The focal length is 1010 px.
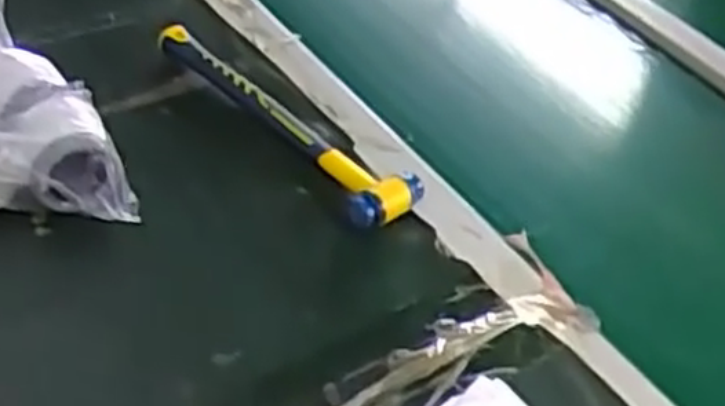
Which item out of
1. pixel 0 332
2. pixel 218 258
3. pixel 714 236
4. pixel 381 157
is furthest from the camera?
pixel 714 236

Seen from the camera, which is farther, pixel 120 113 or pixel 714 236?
pixel 714 236

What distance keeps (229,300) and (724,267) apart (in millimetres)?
522

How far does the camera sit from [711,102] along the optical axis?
2.899ft

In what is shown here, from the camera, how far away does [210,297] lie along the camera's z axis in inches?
24.23

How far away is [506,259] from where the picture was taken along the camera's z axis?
66.4 cm

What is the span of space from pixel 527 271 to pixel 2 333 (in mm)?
327

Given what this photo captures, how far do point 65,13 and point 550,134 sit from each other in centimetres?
76.6

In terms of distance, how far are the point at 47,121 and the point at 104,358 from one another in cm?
15.5

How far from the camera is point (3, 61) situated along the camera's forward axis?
0.656m

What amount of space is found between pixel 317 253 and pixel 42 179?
178 millimetres

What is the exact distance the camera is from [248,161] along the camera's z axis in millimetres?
697

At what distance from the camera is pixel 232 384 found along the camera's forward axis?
0.570 meters

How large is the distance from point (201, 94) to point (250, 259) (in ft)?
0.548

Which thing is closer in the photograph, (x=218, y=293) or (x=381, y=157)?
(x=218, y=293)

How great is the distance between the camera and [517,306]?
25.03 inches

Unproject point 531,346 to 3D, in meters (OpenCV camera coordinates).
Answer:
(0.100, 0.085, 0.608)

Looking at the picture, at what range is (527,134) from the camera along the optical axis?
1.502 m

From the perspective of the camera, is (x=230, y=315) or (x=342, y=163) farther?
(x=342, y=163)

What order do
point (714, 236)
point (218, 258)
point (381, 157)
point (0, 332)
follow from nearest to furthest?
point (0, 332) → point (218, 258) → point (381, 157) → point (714, 236)

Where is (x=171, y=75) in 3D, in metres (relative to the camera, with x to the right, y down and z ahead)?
(-0.146, -0.098, 0.760)

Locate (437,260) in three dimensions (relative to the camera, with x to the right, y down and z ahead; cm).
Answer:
(4.9, 3.8, 66.2)

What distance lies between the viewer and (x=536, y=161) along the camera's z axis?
1.450 metres
